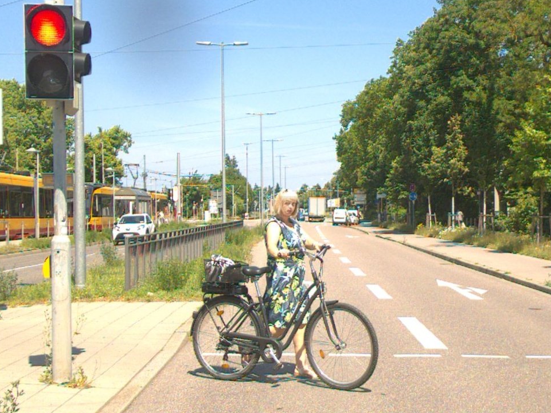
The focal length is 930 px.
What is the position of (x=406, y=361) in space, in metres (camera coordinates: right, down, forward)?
(1.33, 1.51, 9.35)

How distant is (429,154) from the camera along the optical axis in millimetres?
58802

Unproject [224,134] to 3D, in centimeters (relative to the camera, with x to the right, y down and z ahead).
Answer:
(-229, -309, 4188)

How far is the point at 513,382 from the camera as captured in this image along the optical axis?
8220mm

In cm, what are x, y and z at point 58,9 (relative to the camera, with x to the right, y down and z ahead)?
(-172, -149, 747)

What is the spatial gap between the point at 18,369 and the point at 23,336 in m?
2.28

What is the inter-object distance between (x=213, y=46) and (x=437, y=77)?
24273 mm

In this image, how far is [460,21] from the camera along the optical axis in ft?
193

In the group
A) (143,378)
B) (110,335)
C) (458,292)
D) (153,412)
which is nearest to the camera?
(153,412)

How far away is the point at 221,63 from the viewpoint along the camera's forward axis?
41966 mm

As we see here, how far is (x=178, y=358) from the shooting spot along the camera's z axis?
379 inches

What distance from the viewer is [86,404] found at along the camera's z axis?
708 cm

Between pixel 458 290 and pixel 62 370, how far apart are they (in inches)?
451

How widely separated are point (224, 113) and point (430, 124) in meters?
20.7

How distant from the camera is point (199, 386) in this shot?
26.5 feet

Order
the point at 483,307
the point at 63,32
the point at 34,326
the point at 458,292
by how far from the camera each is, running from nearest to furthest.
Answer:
the point at 63,32 → the point at 34,326 → the point at 483,307 → the point at 458,292

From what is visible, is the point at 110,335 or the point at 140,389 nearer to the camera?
the point at 140,389

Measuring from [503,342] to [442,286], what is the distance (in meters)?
7.92

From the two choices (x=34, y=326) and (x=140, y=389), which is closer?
(x=140, y=389)

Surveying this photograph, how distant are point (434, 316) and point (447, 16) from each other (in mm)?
50844

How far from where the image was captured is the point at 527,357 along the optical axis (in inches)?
379

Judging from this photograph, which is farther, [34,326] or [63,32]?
[34,326]

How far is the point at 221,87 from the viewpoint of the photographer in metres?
41.7
